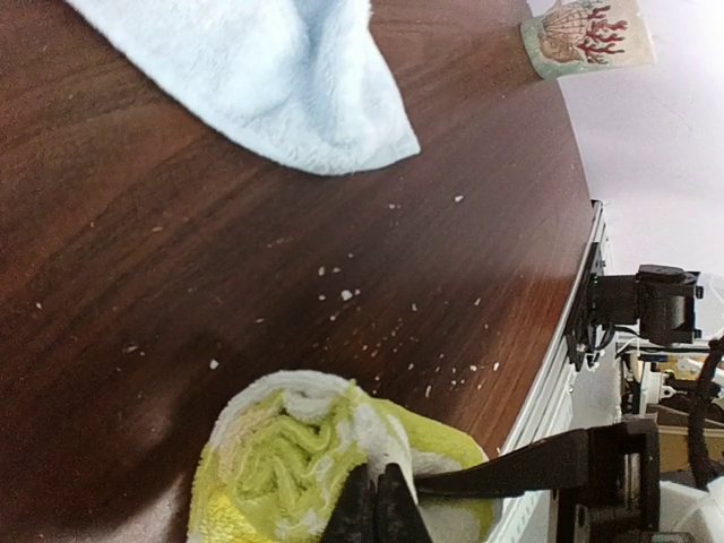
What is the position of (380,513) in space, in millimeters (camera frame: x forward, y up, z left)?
(69, -48, -2)

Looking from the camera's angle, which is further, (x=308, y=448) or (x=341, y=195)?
(x=341, y=195)

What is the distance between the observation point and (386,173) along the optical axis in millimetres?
174

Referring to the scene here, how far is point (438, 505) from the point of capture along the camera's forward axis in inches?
5.19

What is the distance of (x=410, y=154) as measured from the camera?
0.572 ft

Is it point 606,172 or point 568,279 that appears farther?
point 606,172

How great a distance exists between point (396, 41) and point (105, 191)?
6.66 inches

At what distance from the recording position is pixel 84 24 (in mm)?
77

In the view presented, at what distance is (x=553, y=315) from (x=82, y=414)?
1.205ft

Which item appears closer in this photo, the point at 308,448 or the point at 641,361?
the point at 308,448

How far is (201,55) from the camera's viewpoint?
0.103 m

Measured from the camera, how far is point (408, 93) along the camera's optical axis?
0.189 metres

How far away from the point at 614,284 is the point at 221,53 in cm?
45.4

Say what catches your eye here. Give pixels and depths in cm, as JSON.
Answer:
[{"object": "patterned cup", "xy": [589, 34], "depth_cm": 28.6}]

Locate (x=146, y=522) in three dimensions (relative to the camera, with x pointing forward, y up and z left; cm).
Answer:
(9.0, -7.6, 7.2)

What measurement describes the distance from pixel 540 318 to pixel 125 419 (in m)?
0.314

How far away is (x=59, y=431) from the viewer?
0.249ft

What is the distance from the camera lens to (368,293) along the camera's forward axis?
0.163 meters
